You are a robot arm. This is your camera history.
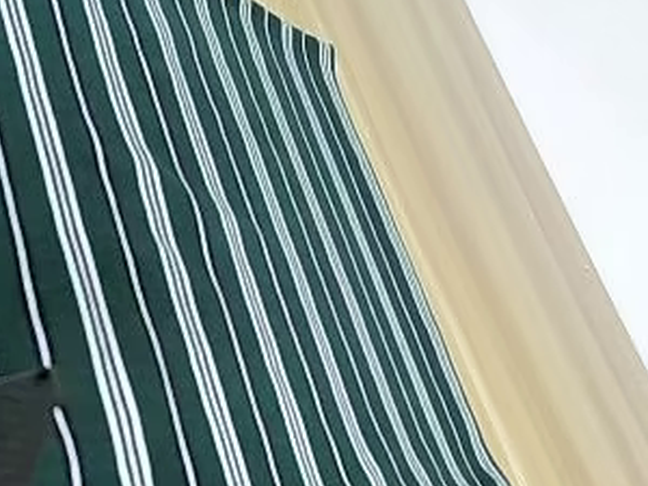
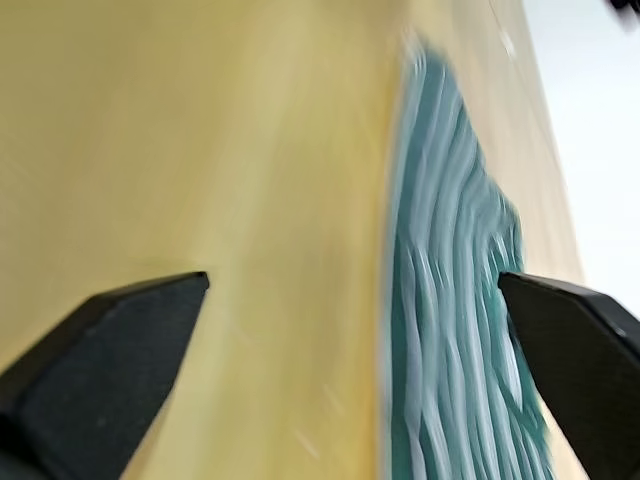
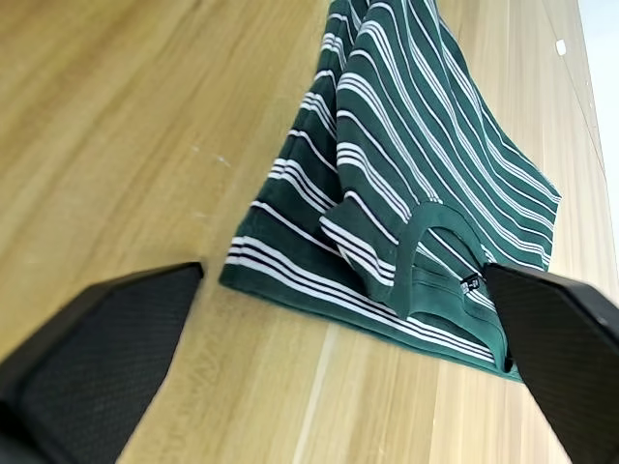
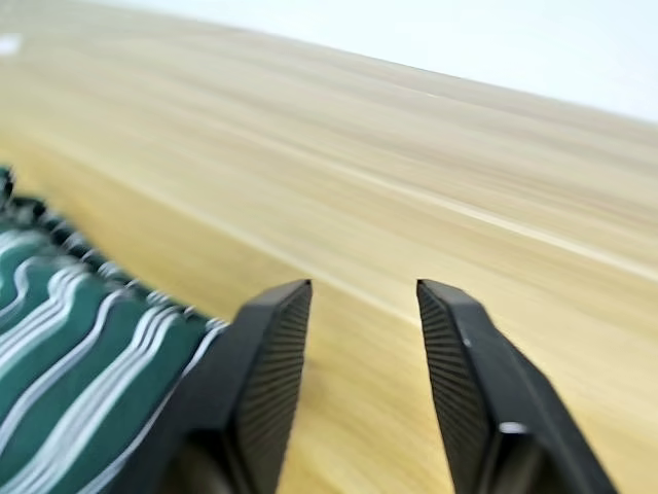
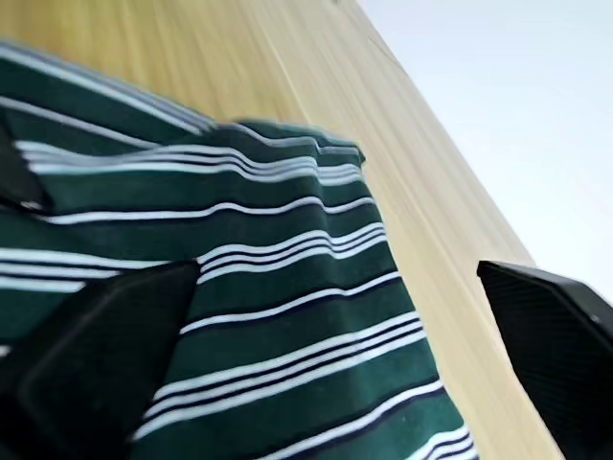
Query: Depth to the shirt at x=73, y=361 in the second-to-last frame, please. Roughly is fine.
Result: The range from the camera to the shirt at x=73, y=361 in the second-to-last frame is 13 centimetres.
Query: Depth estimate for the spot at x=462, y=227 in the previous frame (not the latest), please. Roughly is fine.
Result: From where the picture was taken, the spot at x=462, y=227 in the previous frame (not the latest) is about 24 centimetres away.
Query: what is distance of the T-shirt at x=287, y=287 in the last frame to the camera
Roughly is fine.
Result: In camera coordinates, the T-shirt at x=287, y=287 in the last frame has a depth of 13 centimetres.
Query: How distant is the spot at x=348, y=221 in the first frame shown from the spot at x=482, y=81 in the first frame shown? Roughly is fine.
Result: The segment joining the spot at x=482, y=81 in the first frame shown and the spot at x=348, y=221 in the first frame shown has a length of 39 centimetres.
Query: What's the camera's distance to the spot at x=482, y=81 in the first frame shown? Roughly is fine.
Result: The spot at x=482, y=81 in the first frame shown lies at roughly 70 centimetres from the camera.
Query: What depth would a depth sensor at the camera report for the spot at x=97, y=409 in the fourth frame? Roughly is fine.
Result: The camera is separated from the spot at x=97, y=409 in the fourth frame by 12 centimetres.
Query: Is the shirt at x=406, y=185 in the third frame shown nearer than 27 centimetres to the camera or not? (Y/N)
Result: Y
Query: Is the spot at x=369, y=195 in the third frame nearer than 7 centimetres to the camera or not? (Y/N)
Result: N
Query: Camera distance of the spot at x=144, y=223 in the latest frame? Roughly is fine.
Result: From the lens, the spot at x=144, y=223 in the latest frame is about 11 centimetres away.
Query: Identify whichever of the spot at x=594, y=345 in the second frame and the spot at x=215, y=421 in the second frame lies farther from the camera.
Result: Comparing the spot at x=594, y=345 in the second frame with the spot at x=215, y=421 in the second frame, the object at greater depth is the spot at x=215, y=421 in the second frame.
